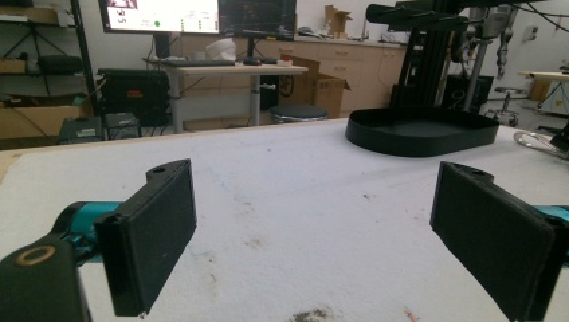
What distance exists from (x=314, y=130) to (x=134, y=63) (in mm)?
2532

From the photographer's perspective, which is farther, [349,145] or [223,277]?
[349,145]

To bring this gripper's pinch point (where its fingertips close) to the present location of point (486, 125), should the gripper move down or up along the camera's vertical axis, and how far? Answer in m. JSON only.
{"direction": "up", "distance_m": 0.074}

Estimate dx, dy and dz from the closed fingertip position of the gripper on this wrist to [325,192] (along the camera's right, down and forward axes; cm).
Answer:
(3.3, 2.6, 19.5)

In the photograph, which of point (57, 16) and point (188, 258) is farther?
point (57, 16)

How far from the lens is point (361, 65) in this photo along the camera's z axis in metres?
2.907

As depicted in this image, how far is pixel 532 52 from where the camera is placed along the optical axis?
3.246 m

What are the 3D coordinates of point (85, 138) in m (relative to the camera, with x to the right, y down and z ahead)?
(-0.877, -0.099, 1.271)

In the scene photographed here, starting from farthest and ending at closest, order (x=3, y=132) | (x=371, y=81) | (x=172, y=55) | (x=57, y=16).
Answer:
(x=371, y=81) > (x=57, y=16) > (x=3, y=132) > (x=172, y=55)

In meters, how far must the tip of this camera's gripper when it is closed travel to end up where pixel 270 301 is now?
0.096

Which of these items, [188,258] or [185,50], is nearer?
[188,258]

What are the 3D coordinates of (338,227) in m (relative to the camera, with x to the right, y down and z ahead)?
(0.046, 0.056, 0.248)

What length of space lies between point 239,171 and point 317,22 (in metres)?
2.912

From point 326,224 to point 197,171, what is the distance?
0.171m

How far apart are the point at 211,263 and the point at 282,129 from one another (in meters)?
0.374

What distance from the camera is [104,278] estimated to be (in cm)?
17.8

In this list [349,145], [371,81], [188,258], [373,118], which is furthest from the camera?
[371,81]

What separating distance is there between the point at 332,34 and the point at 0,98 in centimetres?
287.9

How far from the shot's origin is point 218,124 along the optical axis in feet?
7.705

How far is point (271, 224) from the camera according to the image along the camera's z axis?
9.65 inches

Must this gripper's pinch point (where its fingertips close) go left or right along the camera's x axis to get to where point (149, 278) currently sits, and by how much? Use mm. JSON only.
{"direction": "left", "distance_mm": 40}

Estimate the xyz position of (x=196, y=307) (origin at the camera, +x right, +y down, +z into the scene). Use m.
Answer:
(-0.050, 0.083, 0.163)

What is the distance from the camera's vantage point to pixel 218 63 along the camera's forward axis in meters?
1.649

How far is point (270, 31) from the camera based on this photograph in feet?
6.173

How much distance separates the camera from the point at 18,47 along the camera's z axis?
242.5 cm

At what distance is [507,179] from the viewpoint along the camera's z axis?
38.2 cm

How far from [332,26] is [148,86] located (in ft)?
5.996
